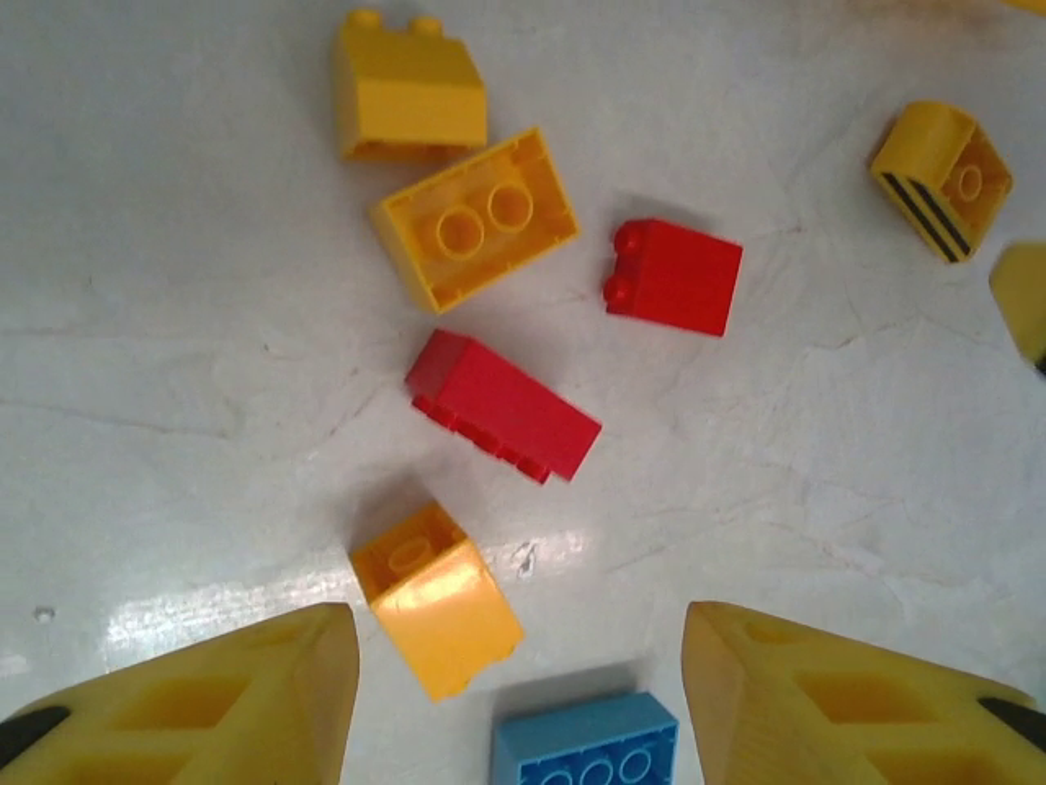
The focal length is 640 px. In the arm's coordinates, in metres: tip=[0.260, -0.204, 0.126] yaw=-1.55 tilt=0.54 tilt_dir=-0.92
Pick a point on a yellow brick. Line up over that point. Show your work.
Yellow brick: pixel (481, 219)
Spot straight below the gripper: (357, 466)
Offset right in the image ≈ 0.031 m
Offset up in the image ≈ 0.069 m
Image right, in the arm's axes = (cos(yaw), sin(yaw)) = (cos(-1.55), sin(-1.55)) = (0.021, -1.000)
Image up, in the arm's axes = (-sin(yaw), cos(yaw)) = (1.000, 0.021)
Move = offset right × image right + offset up × image up = 0.031 × (0.021, -1.000) + 0.069 × (1.000, 0.021) = (0.070, -0.030) m
New position = tip + move = (0.260, -0.204) + (0.070, -0.030) = (0.330, -0.234) m
Distance to move = √(0.070² + (-0.030)²) = 0.076 m
Already lined up (within 0.02 m)? 0.076 ≥ 0.02, so no
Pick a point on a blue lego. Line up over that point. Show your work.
Blue lego: pixel (612, 740)
Spot straight below the gripper: (357, 466)
Offset right in the image ≈ 0.077 m
Offset up in the image ≈ -0.100 m
Image right, in the arm's axes = (cos(yaw), sin(yaw)) = (cos(-1.55), sin(-1.55)) = (0.021, -1.000)
Image up, in the arm's axes = (-sin(yaw), cos(yaw)) = (1.000, 0.021)
Move = offset right × image right + offset up × image up = 0.077 × (0.021, -1.000) + (-0.100) × (1.000, 0.021) = (-0.098, -0.079) m
New position = tip + move = (0.260, -0.204) + (-0.098, -0.079) = (0.162, -0.283) m
Distance to move = √((-0.098)² + (-0.079)²) = 0.126 m
Already lined up (within 0.02 m)? 0.126 ≥ 0.02, so no
